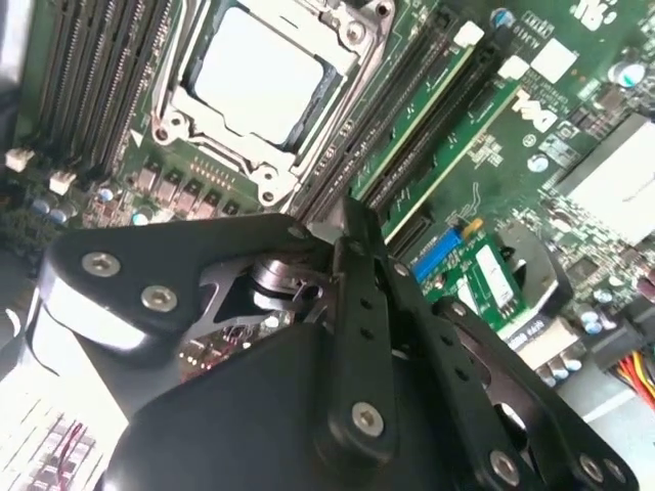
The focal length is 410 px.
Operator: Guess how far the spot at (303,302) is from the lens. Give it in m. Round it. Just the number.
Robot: 0.12
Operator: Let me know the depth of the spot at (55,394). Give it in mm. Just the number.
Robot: 80
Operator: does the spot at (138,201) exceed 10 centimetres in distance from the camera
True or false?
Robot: True.
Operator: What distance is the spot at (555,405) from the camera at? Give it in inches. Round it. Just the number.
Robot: 4
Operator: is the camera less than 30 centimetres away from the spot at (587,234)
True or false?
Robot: True.
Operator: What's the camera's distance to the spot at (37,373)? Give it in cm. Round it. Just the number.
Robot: 8
